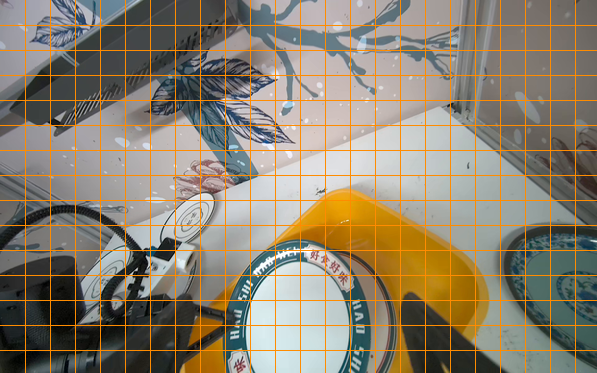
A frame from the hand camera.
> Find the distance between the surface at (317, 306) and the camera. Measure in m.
Approx. 0.252 m
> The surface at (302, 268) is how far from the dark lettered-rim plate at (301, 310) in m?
Approx. 0.046 m
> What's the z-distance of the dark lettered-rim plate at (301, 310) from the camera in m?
Approx. 0.259 m
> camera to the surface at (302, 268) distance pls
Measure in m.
Approx. 0.282 m
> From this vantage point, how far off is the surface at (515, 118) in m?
Approx. 0.404 m
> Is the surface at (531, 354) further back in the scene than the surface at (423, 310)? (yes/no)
Yes
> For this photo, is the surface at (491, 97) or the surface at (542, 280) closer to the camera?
The surface at (542, 280)
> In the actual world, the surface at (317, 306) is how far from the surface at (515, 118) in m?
Approx. 0.499 m
